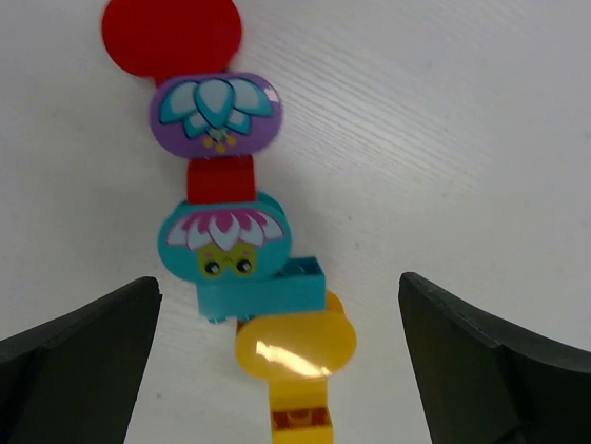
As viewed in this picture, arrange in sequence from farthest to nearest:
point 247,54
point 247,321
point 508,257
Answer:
point 508,257, point 247,54, point 247,321

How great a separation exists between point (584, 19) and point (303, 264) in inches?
8.77

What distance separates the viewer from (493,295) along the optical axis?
0.29 metres

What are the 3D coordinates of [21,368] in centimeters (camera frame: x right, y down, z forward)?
(-5.0, 2.7, 7.4)

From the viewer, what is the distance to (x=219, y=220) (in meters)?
0.19

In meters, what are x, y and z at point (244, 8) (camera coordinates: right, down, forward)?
(-0.028, -0.117, 0.229)

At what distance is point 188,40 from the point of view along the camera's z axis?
189 mm

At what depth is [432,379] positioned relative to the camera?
0.374 ft

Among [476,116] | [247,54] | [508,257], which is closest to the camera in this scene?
[247,54]

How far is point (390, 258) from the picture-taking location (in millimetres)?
275

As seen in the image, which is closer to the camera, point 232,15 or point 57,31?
point 232,15

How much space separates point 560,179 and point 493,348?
0.24m

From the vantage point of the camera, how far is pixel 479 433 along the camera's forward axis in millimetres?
85

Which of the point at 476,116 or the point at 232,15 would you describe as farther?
the point at 476,116

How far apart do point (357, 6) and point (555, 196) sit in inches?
7.01

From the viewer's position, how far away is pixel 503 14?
0.24 m

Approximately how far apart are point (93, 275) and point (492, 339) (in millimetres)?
239

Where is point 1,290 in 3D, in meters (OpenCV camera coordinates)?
(-0.182, 0.042, 0.253)

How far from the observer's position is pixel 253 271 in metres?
0.20

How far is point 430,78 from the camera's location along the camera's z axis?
24.9 centimetres

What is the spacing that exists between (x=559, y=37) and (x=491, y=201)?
0.10m

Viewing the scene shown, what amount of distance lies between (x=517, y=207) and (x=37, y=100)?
11.81 inches
